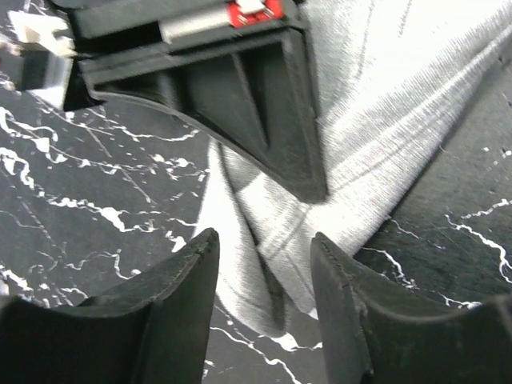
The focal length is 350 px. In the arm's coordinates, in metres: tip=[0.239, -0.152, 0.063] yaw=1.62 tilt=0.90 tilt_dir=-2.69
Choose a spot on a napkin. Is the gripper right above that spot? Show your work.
Napkin: at (400, 97)
Going straight down, the gripper lands at: (293, 225)
Gap right in the image ≈ 0.051 m
Gap up in the image ≈ 0.059 m
Image right, in the arm's axes = (cos(yaw), sin(yaw)) = (cos(1.62), sin(1.62)) = (-0.049, 0.999)
Image up, in the arm's axes = (-sin(yaw), cos(yaw)) = (-0.999, -0.049)
Move = gap right × image right + gap up × image up = 0.051 × (-0.049, 0.999) + 0.059 × (-0.999, -0.049) = (-0.061, 0.048) m
Target = tip + move = (0.239, -0.152) + (-0.061, 0.048) = (0.178, -0.104) m
Distance to move = √((-0.061)² + 0.048²) = 0.078 m
Lined up (within 0.02 m)? 0.078 ≥ 0.02, so no
